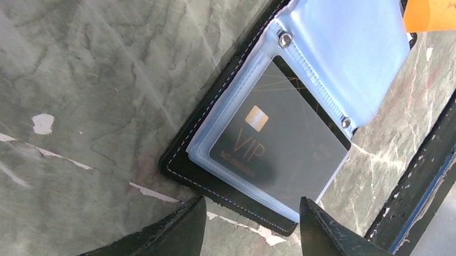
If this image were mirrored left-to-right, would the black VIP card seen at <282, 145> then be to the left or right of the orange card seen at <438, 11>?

right

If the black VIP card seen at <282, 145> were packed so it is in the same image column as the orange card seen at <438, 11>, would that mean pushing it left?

no

